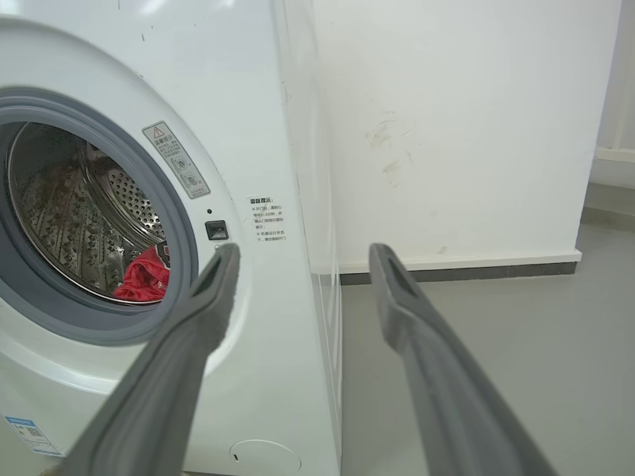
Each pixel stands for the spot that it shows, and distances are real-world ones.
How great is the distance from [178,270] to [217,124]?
7.20 inches

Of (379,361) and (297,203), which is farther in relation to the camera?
(379,361)

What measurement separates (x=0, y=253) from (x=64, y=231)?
238 millimetres

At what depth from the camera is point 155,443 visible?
0.182 feet

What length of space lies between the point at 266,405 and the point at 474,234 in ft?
2.486

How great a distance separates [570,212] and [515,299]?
0.273m

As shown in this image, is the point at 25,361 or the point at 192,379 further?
the point at 25,361

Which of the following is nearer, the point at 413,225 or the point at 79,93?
the point at 79,93

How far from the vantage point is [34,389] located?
1.607 ft

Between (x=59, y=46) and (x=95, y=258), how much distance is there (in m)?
0.552

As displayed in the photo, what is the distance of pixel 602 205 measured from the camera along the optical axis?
1.198m

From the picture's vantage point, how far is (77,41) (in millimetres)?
268

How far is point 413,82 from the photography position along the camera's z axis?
0.802 meters

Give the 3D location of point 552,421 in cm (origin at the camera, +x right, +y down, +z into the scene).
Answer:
(42.9, 33.5, 60.0)

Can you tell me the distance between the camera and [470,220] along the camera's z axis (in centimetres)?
93.0

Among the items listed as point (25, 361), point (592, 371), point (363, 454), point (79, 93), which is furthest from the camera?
point (592, 371)

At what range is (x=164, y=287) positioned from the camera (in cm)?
52.4

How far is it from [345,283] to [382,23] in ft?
2.363

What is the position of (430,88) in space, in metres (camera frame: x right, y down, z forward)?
(0.276, -0.365, 0.803)

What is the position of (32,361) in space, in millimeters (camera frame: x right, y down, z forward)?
(-444, 194, 470)

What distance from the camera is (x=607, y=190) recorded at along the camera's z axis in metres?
1.297

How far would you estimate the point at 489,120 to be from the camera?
0.819 metres

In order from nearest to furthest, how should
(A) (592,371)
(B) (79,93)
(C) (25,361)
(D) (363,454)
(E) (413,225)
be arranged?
(B) (79,93), (C) (25,361), (D) (363,454), (A) (592,371), (E) (413,225)
